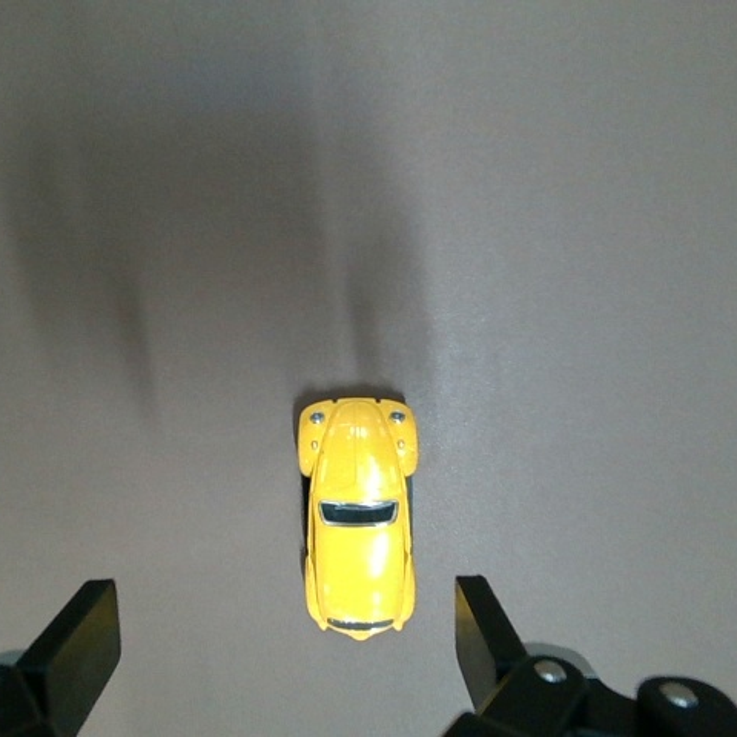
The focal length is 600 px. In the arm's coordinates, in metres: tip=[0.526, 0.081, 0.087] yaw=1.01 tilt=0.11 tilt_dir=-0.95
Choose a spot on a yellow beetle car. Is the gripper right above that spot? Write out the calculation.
Yellow beetle car: at (356, 444)
Where the gripper would land: (303, 499)
Gap right in the picture ~ 0.019 m
Gap up in the picture ~ 0.023 m
Picture right, in the arm's axes = (cos(yaw), sin(yaw)) = (cos(1.01), sin(1.01)) = (0.532, 0.847)
Picture up, in the arm's axes = (-sin(yaw), cos(yaw)) = (-0.847, 0.532)
Move = gap right * picture right + gap up * picture up = 0.019 * (0.532, 0.847) + 0.023 * (-0.847, 0.532) = (-0.009, 0.028) m
New position = tip + move = (0.526, 0.081) + (-0.009, 0.028) = (0.517, 0.109) m
Distance to move = sqrt((-0.009)**2 + 0.028**2) = 0.029 m
Lined up (within 0.02 m)? 0.029 >= 0.02, so no
